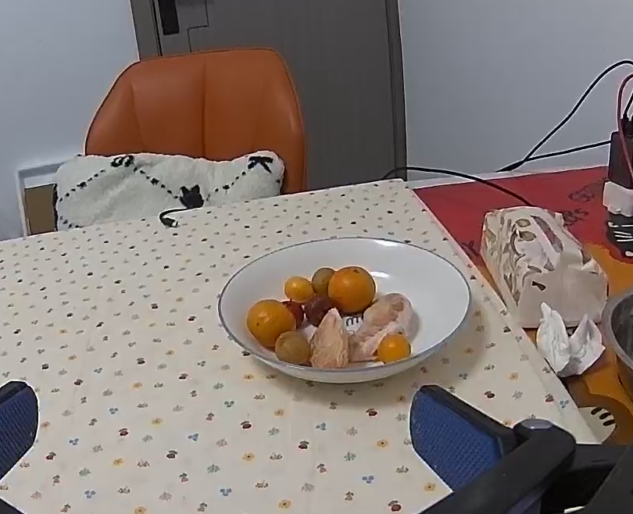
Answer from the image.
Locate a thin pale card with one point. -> Can't see any thin pale card
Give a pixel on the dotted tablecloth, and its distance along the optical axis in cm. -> (126, 358), 46.7 cm
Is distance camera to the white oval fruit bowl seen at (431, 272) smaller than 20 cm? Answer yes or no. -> No
